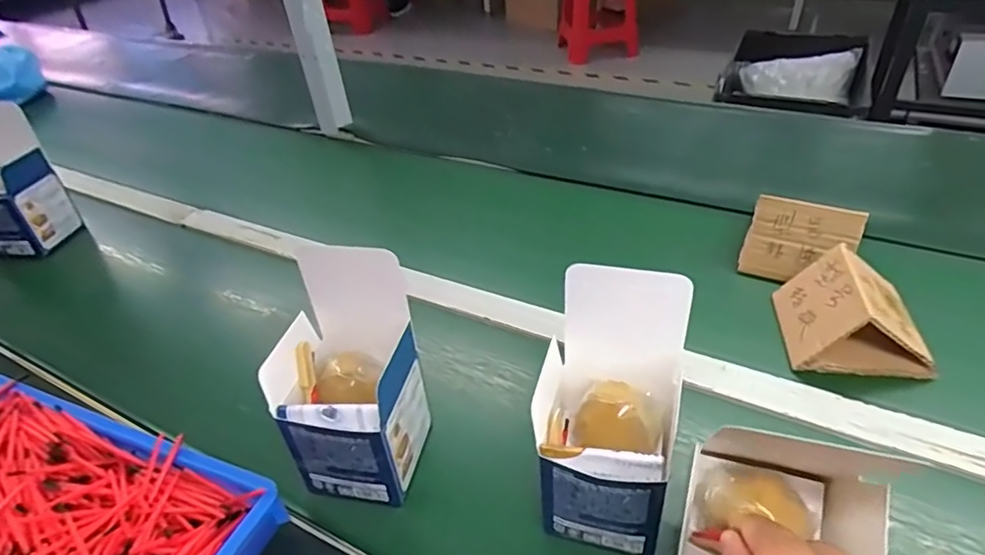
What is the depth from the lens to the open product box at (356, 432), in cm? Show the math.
Opposite edges: (317, 245), (368, 501)
Actual span parallel to the image plane: about 19.3 cm
Span in pixels = sqrt((368 - 317)^2 + (501 - 245)^2) = 261 px
Focal length: about 580 px
Depth = focal length * actual span / span in pixels = 580 * 19.3 / 261 = 42.9 cm
